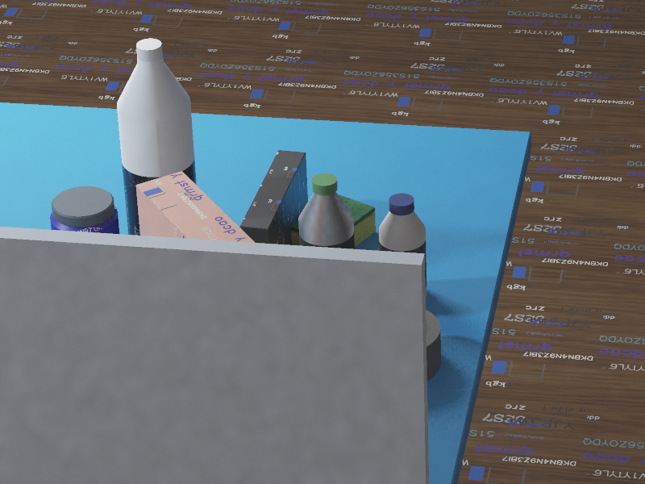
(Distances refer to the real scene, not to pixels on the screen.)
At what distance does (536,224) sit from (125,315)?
2.151 meters

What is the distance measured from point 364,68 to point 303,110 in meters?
0.197

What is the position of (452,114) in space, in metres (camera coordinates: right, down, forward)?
(0.244, -0.238, 4.931)

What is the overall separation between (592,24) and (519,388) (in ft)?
4.141

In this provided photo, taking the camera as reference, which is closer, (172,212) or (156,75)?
(172,212)

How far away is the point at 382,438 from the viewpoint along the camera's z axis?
99.90 inches

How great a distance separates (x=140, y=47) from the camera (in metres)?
3.096

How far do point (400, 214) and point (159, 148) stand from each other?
0.975ft

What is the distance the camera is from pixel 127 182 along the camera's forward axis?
124.96 inches

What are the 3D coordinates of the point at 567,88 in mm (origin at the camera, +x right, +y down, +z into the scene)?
(466, -292, 5003)

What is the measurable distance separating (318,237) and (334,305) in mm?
628

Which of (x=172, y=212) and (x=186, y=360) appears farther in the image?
(x=172, y=212)

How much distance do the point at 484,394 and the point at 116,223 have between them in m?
1.175

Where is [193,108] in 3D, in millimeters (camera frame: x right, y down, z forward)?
(-244, -253, 4990)

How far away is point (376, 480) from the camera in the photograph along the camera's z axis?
256.6 cm

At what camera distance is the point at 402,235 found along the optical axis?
3.118 m

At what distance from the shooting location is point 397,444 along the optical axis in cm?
253.8

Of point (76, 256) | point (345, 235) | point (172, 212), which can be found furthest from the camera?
point (345, 235)

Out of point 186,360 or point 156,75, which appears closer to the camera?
point 186,360

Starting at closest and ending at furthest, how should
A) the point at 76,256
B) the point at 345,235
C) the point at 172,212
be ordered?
1. the point at 76,256
2. the point at 172,212
3. the point at 345,235

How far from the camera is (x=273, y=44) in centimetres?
519.8

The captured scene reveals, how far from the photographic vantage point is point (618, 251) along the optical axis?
4505 mm

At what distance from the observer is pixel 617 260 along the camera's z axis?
4.481 metres
